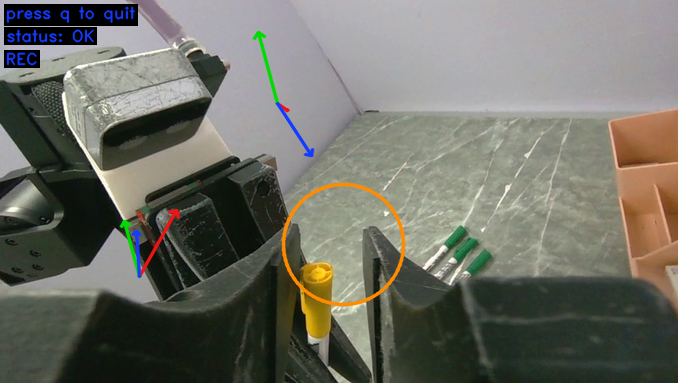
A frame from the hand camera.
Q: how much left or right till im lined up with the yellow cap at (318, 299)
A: Left 0.5 centimeters
